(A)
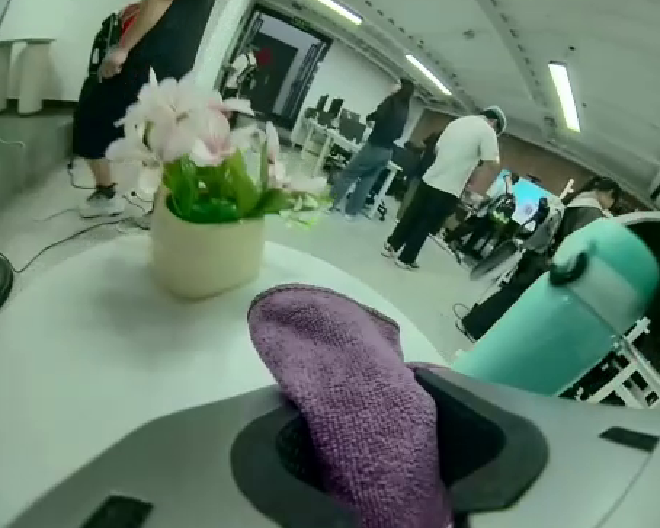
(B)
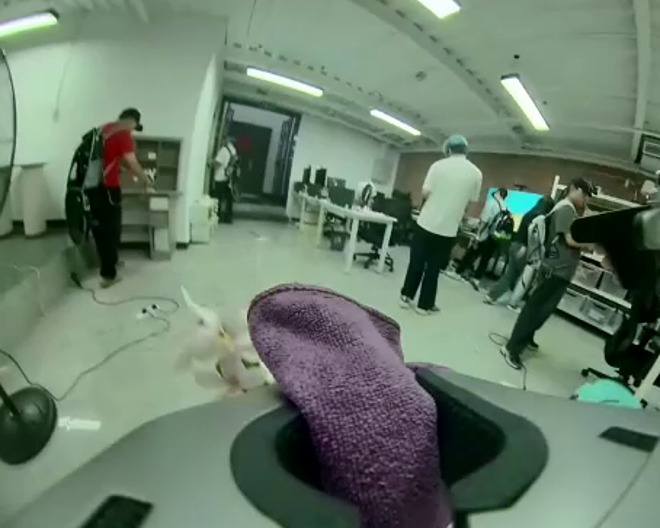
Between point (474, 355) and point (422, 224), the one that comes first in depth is point (474, 355).
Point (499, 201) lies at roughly 2.5 m from the camera.
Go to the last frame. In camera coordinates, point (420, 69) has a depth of 2.2 m.
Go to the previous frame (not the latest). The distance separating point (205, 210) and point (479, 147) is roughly 1.8 m.
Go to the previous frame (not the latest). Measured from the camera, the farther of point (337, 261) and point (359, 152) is point (359, 152).
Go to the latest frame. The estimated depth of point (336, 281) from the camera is 2.5 m.
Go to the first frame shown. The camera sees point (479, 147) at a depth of 1.3 m.
